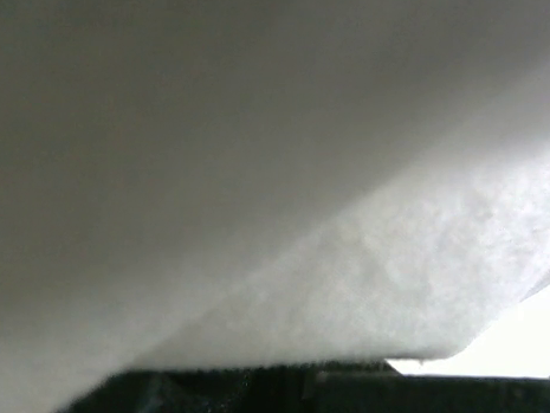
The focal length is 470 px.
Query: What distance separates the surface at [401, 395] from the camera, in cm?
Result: about 3.1 centimetres
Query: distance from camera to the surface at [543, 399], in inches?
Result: about 1.2 inches
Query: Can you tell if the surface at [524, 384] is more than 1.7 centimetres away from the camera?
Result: yes
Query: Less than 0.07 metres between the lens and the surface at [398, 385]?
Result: yes
